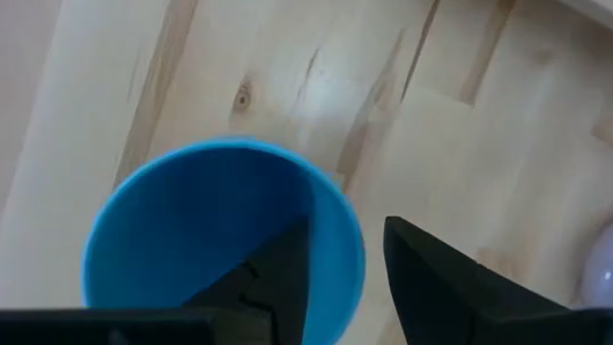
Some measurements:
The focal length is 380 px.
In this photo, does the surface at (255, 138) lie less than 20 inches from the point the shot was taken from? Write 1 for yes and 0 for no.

1

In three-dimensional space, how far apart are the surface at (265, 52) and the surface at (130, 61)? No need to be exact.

The distance of the surface at (265, 52) from the surface at (130, 61) is about 3 inches.

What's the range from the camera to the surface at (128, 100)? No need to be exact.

The surface at (128, 100) appears at a camera distance of 8 inches.

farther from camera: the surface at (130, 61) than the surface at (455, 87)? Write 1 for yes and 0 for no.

0

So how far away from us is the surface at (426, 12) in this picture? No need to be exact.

Measured from the camera, the surface at (426, 12) is 8 inches away.

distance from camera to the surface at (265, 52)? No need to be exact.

The surface at (265, 52) lies at roughly 8 inches from the camera.

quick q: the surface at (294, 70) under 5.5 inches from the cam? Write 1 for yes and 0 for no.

0

